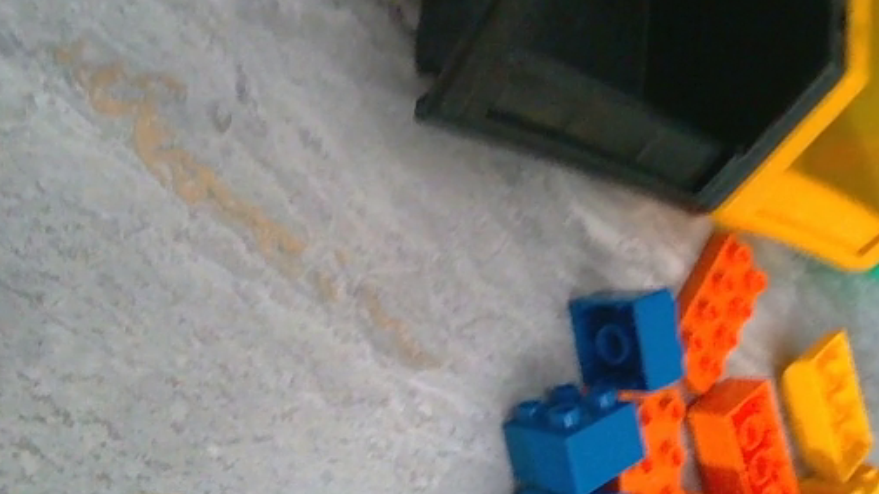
**Question:** If the orange-red lego @ (726, 282) were in the middle of the frame, which direction, right or left, would the camera turn to put the blue lego @ (571, 439) there instead?
**Answer:** Left

**Question:** To spot the orange-red lego @ (726, 282) near the end of an edge-to-edge sweep of the photo, should the sweep begin at the left or right edge?
**Answer:** Left

